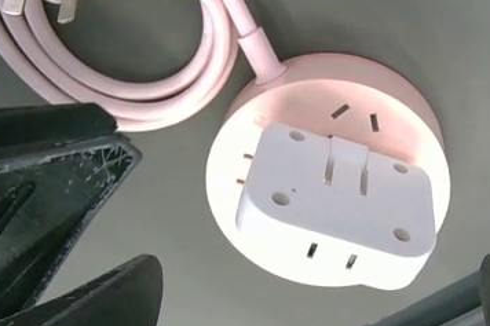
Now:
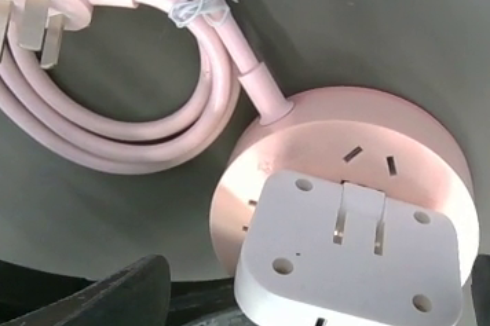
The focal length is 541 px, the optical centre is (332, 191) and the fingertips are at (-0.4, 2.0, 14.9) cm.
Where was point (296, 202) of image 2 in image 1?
[290, 150]
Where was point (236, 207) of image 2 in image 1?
[231, 160]
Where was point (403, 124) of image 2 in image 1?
[386, 86]
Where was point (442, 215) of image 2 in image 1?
[418, 168]
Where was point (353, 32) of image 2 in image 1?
[341, 3]
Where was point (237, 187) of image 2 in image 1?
[233, 142]
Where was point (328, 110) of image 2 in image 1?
[318, 72]
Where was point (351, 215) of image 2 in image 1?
[339, 163]
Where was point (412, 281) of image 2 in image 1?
[393, 217]
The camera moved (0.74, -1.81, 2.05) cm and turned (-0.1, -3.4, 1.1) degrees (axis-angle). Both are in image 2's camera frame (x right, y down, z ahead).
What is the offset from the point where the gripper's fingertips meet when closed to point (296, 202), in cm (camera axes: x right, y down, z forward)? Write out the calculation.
Match in image 1: (290, 150)
Lens distortion: small
Without the rotation = (290, 150) rotated by (0.1, 3.4, -1.1) degrees = (321, 150)
Disparity in y = 150 - 202 = -52 px
Pixels from centre = 150 - 191 = -41 px
Depth = (focal length * move down - pixels from centre * move ahead) / disparity = (541 * (-1.81) - (-41) * 2.05) / (-52) = (-979.21 - (-84.05)) / (-52) = -895.16 / (-52) = 17.2 cm
Right of the camera = (x - centre x) * depth / focal length = (296 - 332) * 17.2 / 541 = -1.1 cm
Down from the camera = (y - centre y) * depth / focal length = (202 - 191) * 17.2 / 541 = 0.3 cm
Offset = (right, down, depth) - fingertips = (-1.1, 0.3, 17.2) - (-0.4, 2.0, 14.9) = (-0.7, -1.7, 2.3) cm
Between the fingers? no
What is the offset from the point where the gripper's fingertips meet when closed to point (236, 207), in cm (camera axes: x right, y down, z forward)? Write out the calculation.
Match in image 1: (231, 160)
Lens distortion: small
Without the rotation = (231, 160) rotated by (0.1, 3.4, -1.1) degrees = (263, 161)
Disparity in y = 161 - 207 = -46 px
Pixels from centre = 161 - 191 = -30 px
Depth = (focal length * move down - pixels from centre * move ahead) / disparity = (541 * (-1.81) - (-30) * 2.05) / (-46) = (-979.21 - (-61.5)) / (-46) = -917.71 / (-46) = 20.0 cm
Right of the camera = (x - centre x) * depth / focal length = (236 - 332) * 20.0 / 541 = -3.5 cm
Down from the camera = (y - centre y) * depth / focal length = (207 - 191) * 20.0 / 541 = 0.6 cm
Offset = (right, down, depth) - fingertips = (-3.5, 0.6, 20.0) - (-0.4, 2.0, 14.9) = (-3.1, -1.4, 5.1) cm
Between the fingers? no
